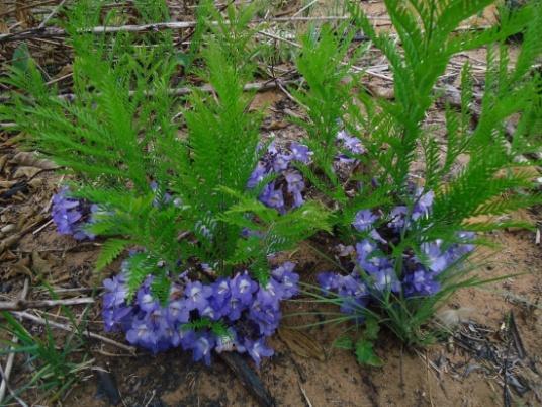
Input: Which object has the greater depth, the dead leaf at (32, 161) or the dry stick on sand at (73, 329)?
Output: dead leaf
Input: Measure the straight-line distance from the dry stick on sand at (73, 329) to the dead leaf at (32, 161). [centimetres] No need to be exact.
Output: 46
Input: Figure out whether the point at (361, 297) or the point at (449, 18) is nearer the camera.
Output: point at (449, 18)
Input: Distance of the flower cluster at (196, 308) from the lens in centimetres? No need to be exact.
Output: 107
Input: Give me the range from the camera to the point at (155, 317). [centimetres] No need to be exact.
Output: 107
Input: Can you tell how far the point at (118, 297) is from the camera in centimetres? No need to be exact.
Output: 108
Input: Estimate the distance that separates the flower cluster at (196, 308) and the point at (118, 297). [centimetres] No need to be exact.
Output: 12
